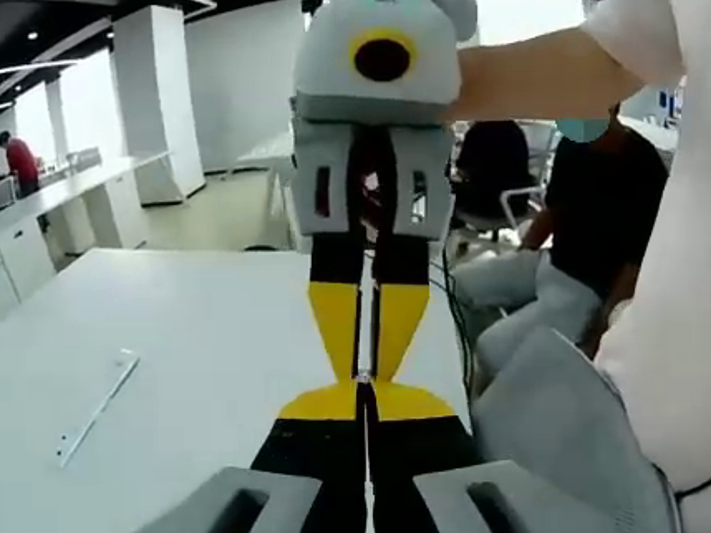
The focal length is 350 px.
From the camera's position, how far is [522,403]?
1.197ft

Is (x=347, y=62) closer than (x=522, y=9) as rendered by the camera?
Yes

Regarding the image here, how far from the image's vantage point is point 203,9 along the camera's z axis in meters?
3.601

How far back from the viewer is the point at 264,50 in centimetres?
397.5

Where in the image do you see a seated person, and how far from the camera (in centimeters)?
(590,209), 78.8 centimeters

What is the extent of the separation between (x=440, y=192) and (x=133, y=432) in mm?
551

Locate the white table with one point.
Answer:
(151, 366)

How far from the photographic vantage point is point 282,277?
0.815 metres

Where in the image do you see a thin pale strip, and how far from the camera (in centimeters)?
(95, 406), 44.8 centimeters

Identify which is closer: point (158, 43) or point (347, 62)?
point (347, 62)

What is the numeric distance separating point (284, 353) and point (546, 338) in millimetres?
416

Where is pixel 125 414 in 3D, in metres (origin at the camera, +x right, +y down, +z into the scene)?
(-0.372, 0.259, 0.446)

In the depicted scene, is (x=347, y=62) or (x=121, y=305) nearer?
(x=347, y=62)

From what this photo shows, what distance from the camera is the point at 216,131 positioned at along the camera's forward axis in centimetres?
456.4

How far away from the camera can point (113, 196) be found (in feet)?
8.272

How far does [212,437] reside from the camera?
428mm

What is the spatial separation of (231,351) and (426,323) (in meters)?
0.358

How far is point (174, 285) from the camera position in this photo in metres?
0.804

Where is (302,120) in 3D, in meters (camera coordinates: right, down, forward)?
(-0.027, -0.073, 0.164)

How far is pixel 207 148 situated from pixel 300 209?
532.2 centimetres
